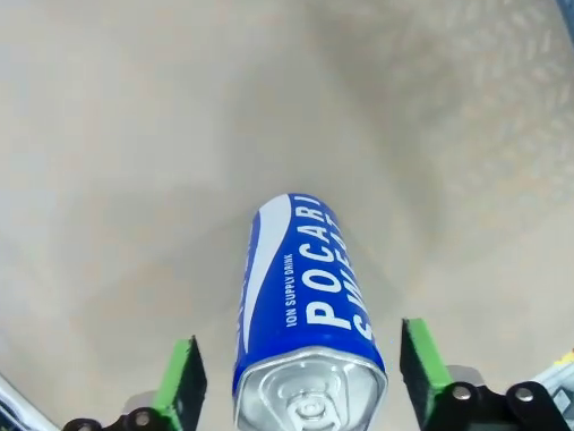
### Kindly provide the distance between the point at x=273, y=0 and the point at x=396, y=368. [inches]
10.1in

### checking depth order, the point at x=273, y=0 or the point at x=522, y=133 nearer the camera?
the point at x=273, y=0

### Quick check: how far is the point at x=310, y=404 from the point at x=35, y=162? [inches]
8.2in

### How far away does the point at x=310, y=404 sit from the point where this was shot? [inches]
4.4in

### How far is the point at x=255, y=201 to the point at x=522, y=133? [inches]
6.5in

